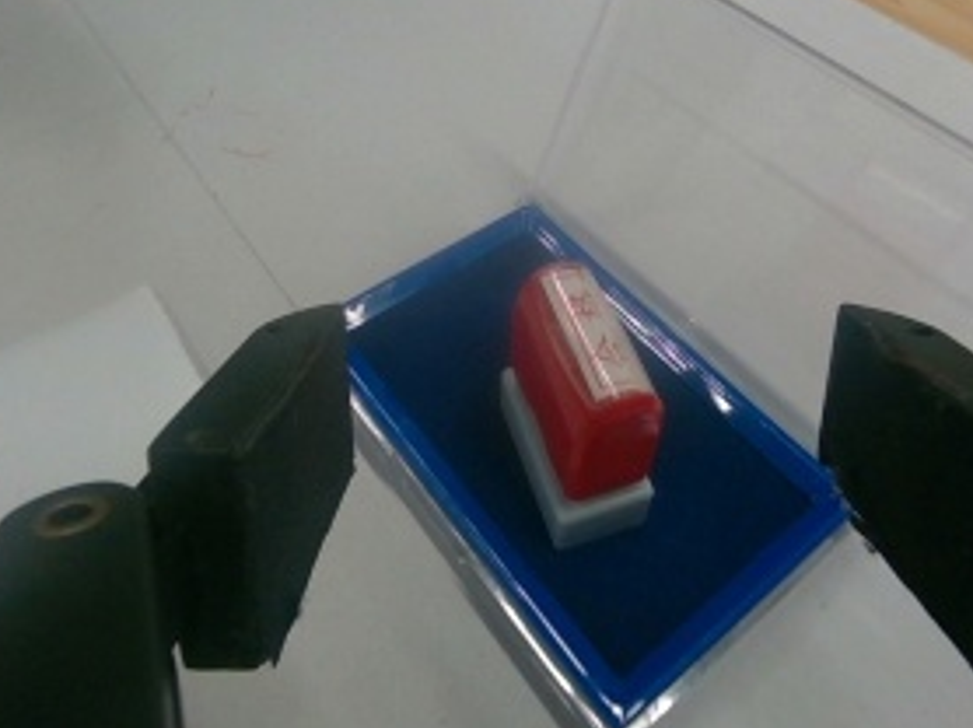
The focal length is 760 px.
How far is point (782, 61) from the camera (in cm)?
19.6
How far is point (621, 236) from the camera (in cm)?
25.8
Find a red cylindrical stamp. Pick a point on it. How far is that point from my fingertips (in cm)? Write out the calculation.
Where the fingertips would meet: at (579, 372), depth ≈ 11.2 cm
Red cylindrical stamp: at (579, 372), depth ≈ 16.1 cm
Forward = object depth − fingertip depth = 16.1 − 11.2 = 4.9 cm
Right of the fingertips ≈ 0.4 cm
Down from the fingertips ≈ 0.4 cm
Distance = √(forward² + right² + down²) = √(4.9² + 0.4² + 0.4²) = 4.9 cm
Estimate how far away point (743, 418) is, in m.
0.198
